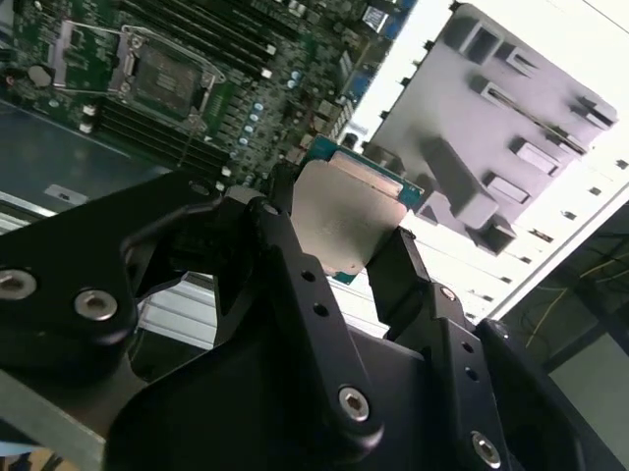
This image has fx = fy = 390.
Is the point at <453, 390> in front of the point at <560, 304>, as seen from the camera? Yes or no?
yes

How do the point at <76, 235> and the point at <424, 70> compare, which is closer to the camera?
the point at <76, 235>

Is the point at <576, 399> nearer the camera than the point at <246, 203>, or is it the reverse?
the point at <246, 203>

